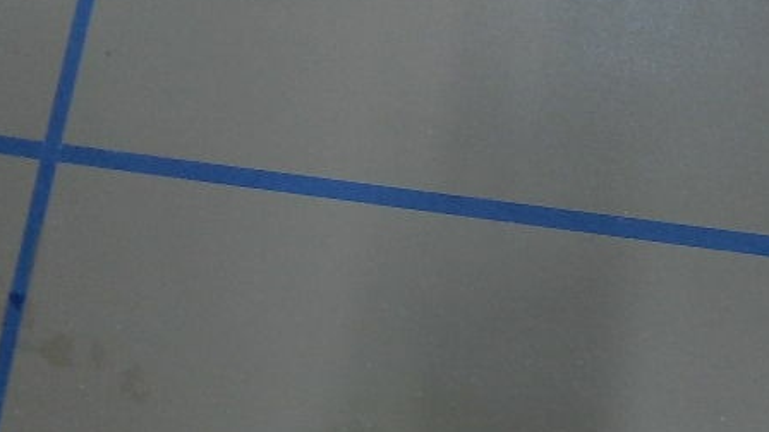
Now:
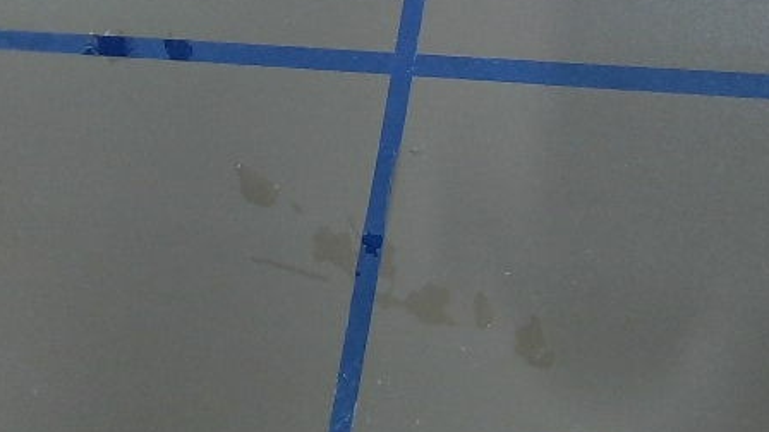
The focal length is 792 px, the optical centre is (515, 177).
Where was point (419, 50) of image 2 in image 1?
[64, 140]
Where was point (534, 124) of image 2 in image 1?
[148, 206]
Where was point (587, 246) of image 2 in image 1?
[179, 305]
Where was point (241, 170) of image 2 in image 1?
out of view
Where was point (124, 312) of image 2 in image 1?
out of view
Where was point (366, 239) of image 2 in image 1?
[11, 293]
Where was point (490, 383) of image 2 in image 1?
[97, 411]
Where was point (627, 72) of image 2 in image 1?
[221, 169]
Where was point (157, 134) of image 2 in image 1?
out of view
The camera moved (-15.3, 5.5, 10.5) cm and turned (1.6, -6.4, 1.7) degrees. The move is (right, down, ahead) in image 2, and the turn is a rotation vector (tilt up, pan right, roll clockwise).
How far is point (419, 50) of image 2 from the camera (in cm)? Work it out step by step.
In image 1: (64, 140)
Lens distortion: small
With the camera's turn undone = (64, 140) rotated by (-1.6, 6.4, -1.7) degrees = (174, 175)
Disparity in x = 174 - 419 = -245 px
Pixels from centre = 174 - 515 = -341 px
Depth = (focal length * move right - pixels from centre * move ahead) / disparity = (792 * (-15.3) - (-341) * 10.5) / (-245) = (-12117.6 - (-3580.5)) / (-245) = -8537.1 / (-245) = 34.8 cm
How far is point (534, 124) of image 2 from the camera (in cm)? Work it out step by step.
In image 1: (148, 206)
Lens distortion: small
With the camera's turn undone = (148, 206) rotated by (-1.6, 6.4, -1.7) degrees = (251, 236)
Disparity in x = 251 - 534 = -283 px
Pixels from centre = 251 - 515 = -264 px
Depth = (focal length * move right - pixels from centre * move ahead) / disparity = (792 * (-15.3) - (-264) * 10.5) / (-283) = (-12117.6 - (-2772)) / (-283) = -9345.6 / (-283) = 33.0 cm
